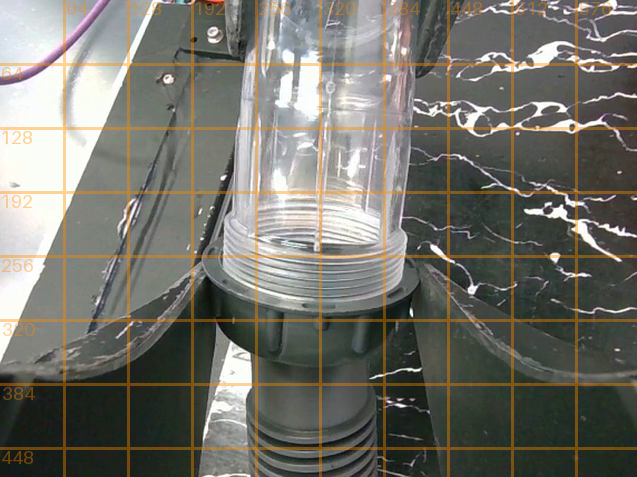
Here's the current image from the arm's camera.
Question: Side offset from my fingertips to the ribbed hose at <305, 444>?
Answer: About 0.5 cm left, I think.

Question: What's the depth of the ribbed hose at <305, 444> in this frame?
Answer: Somewhere near 12.9 cm.

